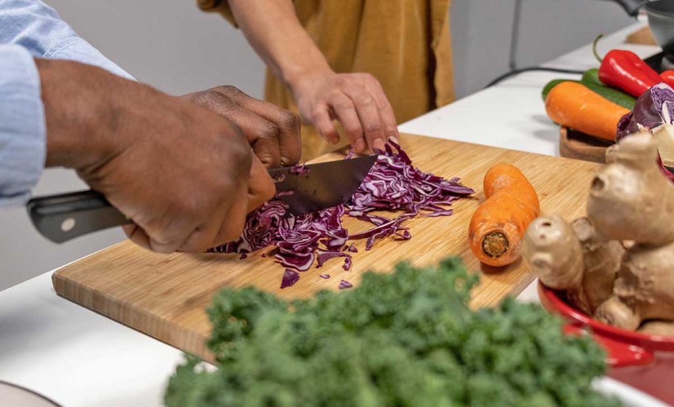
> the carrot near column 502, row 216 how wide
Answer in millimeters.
Looks like 44 mm.
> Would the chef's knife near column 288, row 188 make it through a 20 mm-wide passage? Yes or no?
No.
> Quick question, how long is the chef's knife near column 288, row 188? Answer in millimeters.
close to 289 mm
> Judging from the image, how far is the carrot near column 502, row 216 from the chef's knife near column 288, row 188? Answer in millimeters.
About 191 mm, straight-line.
